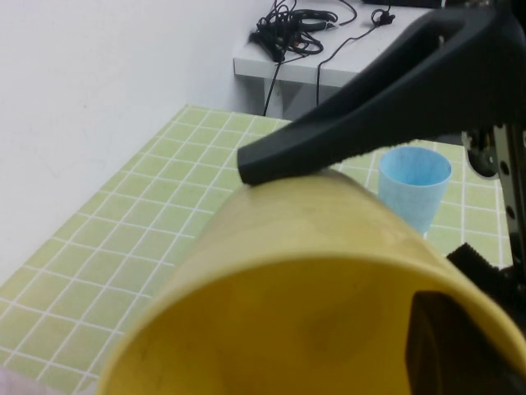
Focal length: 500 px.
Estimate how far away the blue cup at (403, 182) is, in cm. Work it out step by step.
Physical span ≈ 7.4 cm
Endpoints: (380, 173), (441, 198)
Apparent span = √((441 - 380)² + (198 - 173)²) = 66 px
Distance = focal length × physical span / apparent span = 500 × 7.4 / 66 = 56.1 cm
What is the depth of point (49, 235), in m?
0.624
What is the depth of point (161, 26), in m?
0.763
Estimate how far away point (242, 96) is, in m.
1.144
